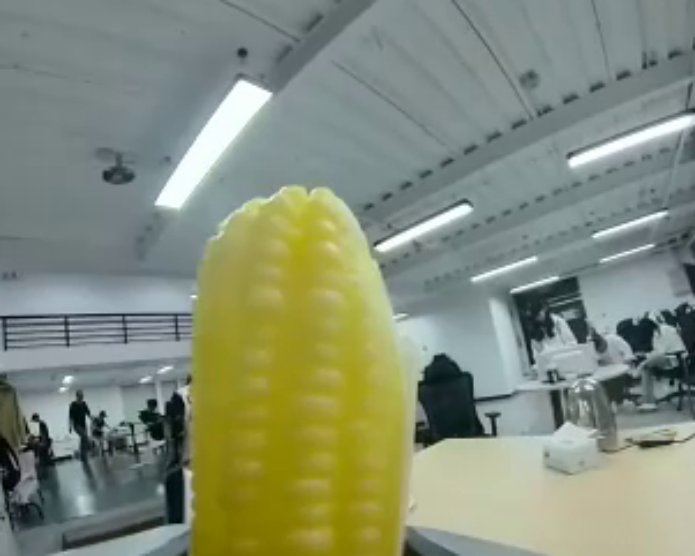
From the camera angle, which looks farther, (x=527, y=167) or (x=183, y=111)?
(x=527, y=167)

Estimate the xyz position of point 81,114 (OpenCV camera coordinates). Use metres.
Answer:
(-1.523, -1.057, 1.709)

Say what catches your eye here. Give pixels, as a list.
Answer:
- yellow corn cob [289,492]

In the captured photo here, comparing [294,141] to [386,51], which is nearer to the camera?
[386,51]

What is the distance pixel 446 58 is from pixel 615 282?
4.675m

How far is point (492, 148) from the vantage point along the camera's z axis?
302.5 cm

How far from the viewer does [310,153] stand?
2793 millimetres

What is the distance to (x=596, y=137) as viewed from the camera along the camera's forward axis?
10.277 ft

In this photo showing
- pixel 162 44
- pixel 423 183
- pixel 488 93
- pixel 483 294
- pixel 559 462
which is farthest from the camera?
pixel 483 294

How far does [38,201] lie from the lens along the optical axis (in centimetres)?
218.8

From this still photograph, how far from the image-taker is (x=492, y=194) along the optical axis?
4.096 m

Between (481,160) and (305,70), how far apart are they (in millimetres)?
1928

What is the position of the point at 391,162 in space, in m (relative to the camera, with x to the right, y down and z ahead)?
(0.394, -1.030, 3.141)

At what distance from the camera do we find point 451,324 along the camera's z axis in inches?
224.92

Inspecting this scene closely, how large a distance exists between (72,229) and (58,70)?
1761 millimetres

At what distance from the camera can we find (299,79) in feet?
5.939

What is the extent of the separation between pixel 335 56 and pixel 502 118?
1678 mm

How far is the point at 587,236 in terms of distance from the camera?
4.961 m
